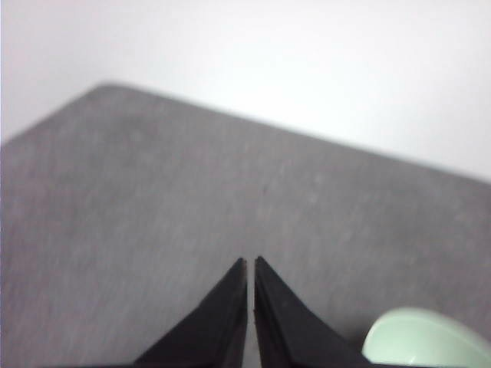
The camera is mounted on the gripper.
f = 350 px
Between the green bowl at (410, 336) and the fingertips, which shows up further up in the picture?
the fingertips
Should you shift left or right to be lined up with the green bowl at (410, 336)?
right
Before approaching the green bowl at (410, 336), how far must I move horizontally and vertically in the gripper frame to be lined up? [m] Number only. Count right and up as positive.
0.134, -0.155
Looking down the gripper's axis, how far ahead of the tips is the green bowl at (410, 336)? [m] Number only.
0.128
